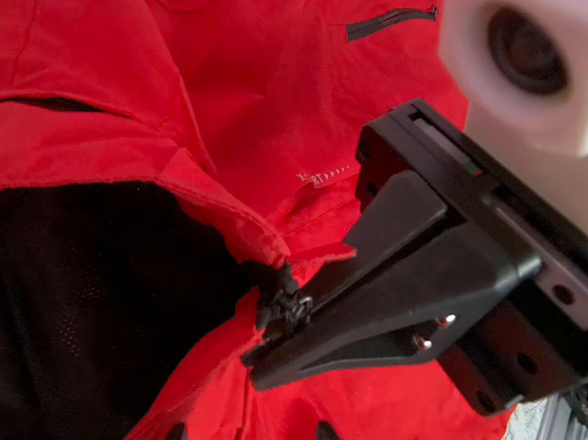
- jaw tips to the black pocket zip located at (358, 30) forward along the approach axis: 28.8 cm.
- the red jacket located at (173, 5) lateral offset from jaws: Left: 6.4 cm.
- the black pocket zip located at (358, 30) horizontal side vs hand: Right.
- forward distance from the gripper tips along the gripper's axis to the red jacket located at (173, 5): 24.3 cm.
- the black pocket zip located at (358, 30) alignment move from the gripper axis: Right: 8.4 cm / up: 8.5 cm.
